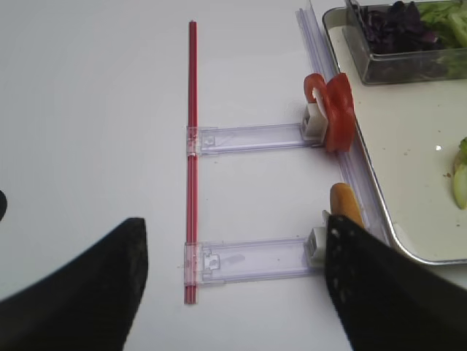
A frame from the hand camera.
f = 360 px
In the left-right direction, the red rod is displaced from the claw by 1.7 inches to the left.
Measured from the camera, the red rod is 14.7 inches away.
